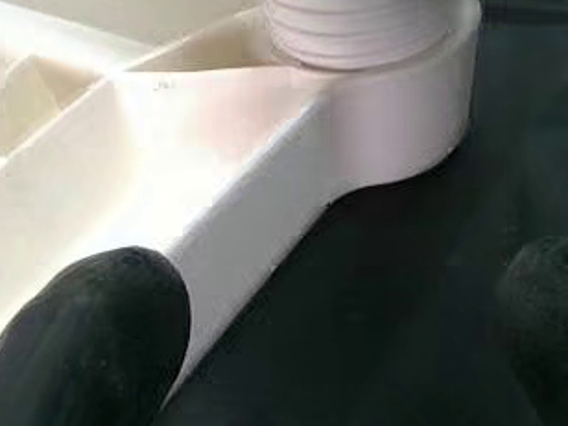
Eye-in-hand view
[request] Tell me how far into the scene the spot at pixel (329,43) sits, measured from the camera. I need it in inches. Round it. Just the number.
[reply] 7
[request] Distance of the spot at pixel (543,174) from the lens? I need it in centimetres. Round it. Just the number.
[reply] 20
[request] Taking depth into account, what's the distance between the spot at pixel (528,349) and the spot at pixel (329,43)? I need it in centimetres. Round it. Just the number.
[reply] 10
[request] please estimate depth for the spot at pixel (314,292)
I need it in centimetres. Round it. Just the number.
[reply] 18
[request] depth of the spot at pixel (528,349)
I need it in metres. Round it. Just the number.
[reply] 0.09
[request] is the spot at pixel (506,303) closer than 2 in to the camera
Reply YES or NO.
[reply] NO.
